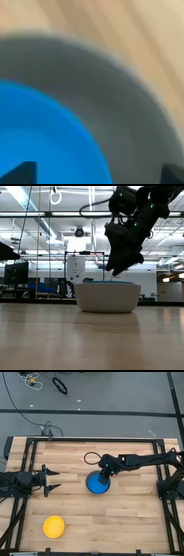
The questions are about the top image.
Compare the depth of the point at (17, 8) and the point at (124, 169); which is closer to the camera?
The point at (124, 169)
How far away from the viewer does the point at (171, 170) sit (meters)?
About 0.098 m
Depth-wise, how much farther is the point at (142, 84) than the point at (18, 93) (meters)?
About 0.050 m
Tell me the distance from the viewpoint to the point at (142, 30). (in meters)
About 0.224 m
